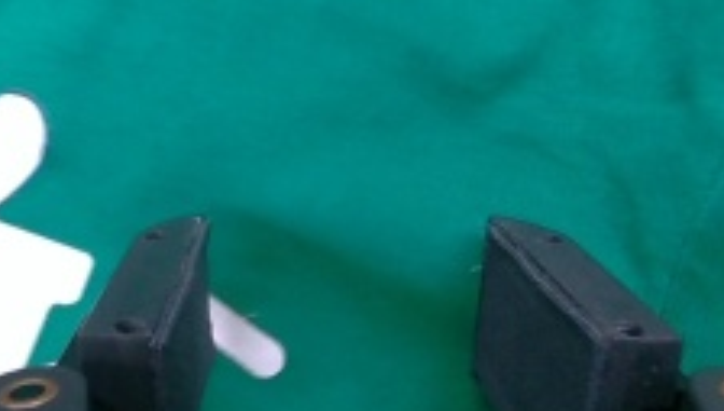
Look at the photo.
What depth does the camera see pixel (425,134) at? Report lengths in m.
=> Maybe 0.107 m.
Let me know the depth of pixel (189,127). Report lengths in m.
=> Roughly 0.103 m.
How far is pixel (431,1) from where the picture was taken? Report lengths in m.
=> About 0.113 m.
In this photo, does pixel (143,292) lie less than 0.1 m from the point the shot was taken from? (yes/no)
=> Yes
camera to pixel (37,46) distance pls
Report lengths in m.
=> Around 0.107 m.
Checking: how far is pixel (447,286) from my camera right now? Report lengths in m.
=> Looks like 0.102 m.
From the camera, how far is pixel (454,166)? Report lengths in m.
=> About 0.106 m.
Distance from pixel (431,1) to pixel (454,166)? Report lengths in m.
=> About 0.027 m, straight-line.
